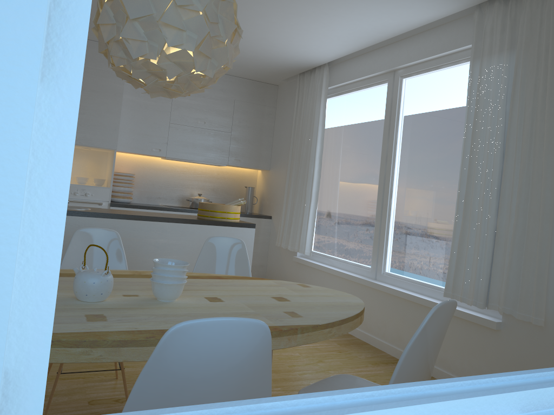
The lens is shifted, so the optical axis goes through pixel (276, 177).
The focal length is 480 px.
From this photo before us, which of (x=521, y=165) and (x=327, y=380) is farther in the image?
(x=521, y=165)

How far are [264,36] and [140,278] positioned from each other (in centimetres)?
288

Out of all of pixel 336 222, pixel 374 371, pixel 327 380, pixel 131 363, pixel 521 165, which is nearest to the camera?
pixel 327 380

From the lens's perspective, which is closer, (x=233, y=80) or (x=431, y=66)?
(x=431, y=66)

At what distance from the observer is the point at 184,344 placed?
1084mm

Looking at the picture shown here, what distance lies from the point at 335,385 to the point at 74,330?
3.41 feet

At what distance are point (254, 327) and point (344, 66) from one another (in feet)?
14.0

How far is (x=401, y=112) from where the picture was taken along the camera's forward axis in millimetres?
4296

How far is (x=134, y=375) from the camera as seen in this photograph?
299cm

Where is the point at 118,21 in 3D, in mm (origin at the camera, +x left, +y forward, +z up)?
(623, 1879, 611)

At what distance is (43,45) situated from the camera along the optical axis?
34cm

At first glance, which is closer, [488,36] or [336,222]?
[488,36]

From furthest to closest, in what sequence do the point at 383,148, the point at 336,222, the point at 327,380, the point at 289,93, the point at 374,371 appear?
the point at 289,93 > the point at 336,222 > the point at 383,148 > the point at 374,371 > the point at 327,380

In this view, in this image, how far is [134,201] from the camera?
6009 millimetres

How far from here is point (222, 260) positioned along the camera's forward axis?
3174 mm

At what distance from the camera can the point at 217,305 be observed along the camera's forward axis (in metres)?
1.97

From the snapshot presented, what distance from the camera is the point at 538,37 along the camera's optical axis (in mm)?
2995

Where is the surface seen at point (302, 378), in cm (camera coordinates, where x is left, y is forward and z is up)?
(-17, 322, -135)

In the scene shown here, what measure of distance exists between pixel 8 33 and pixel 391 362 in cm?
390

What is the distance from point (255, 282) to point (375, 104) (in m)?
2.66

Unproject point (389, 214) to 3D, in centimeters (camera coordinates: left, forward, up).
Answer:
(-100, 427, -33)

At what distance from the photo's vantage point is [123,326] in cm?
155

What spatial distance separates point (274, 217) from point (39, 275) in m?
5.83
